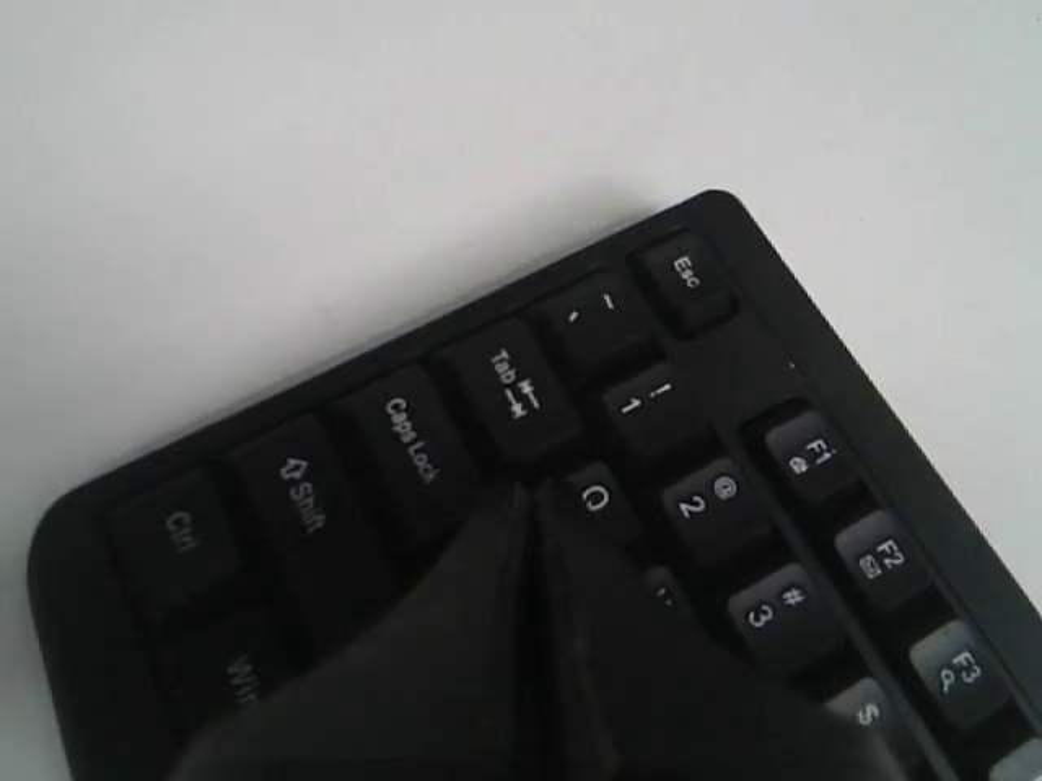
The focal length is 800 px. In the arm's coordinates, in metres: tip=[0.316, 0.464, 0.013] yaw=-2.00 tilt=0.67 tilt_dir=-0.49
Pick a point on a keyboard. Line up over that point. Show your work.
Keyboard: at (782, 366)
Where the gripper would land: (517, 588)
Offset right in the image ≈ 0.045 m
Offset up in the image ≈ 0.038 m
Image right, in the arm's axes = (cos(yaw), sin(yaw)) = (cos(-2.00), sin(-2.00)) = (-0.416, -0.909)
Image up, in the arm's axes = (-sin(yaw), cos(yaw)) = (0.909, -0.416)
Move = offset right * image right + offset up * image up = 0.045 * (-0.416, -0.909) + 0.038 * (0.909, -0.416) = (0.016, -0.057) m
New position = tip + move = (0.316, 0.464) + (0.016, -0.057) = (0.332, 0.407) m
Distance to move = sqrt(0.016^2 + (-0.057)^2) = 0.059 m
Lined up already (within 0.02 m)? 0.059 >= 0.02, so no
